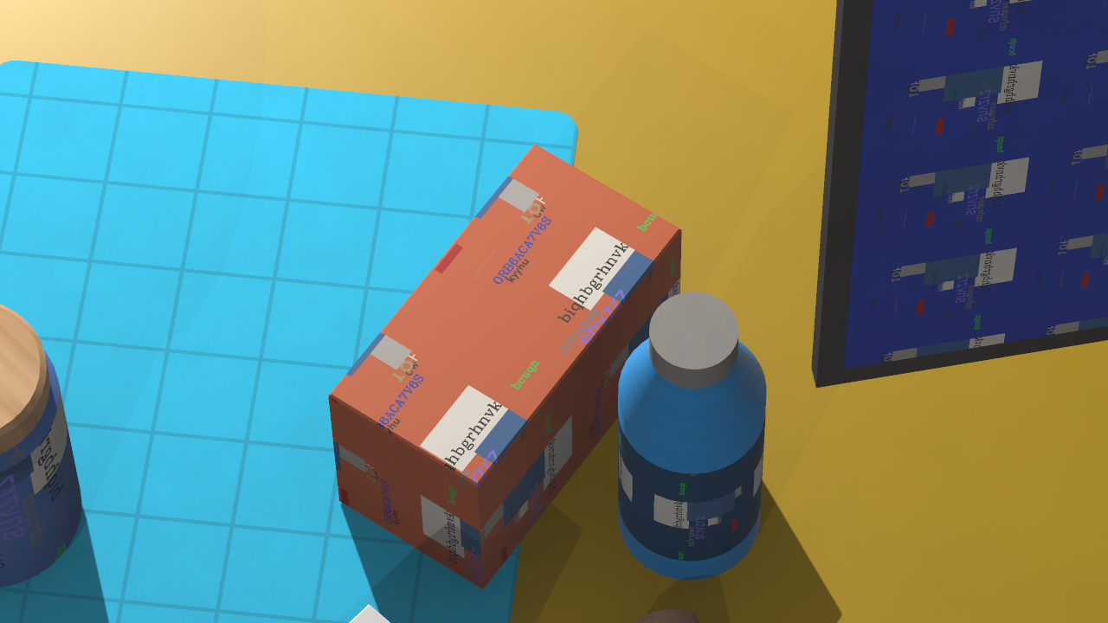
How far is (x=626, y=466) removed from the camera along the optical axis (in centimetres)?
169.6

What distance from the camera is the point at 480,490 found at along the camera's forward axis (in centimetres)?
167.6

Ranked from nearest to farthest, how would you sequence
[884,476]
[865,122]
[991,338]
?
[865,122] → [991,338] → [884,476]

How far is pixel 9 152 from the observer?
183.3 cm

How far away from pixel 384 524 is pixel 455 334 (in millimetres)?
87

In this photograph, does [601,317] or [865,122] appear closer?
[865,122]

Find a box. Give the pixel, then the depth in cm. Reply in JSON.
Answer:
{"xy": [502, 366], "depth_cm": 169.4}

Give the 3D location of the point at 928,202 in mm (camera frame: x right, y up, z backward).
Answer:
(120, 35, -1566)

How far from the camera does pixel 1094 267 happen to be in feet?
5.323

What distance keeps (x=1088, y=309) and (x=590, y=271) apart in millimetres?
180

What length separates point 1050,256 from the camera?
5.284 feet

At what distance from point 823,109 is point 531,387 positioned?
0.212 m

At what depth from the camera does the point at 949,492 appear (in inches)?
69.15

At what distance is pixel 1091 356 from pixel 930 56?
0.318 meters

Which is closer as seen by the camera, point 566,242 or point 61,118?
point 566,242

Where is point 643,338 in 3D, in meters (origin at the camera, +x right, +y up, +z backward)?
(0.032, -0.010, -1.750)

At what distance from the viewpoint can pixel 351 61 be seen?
72.92 inches

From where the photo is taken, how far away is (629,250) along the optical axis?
1.717 metres
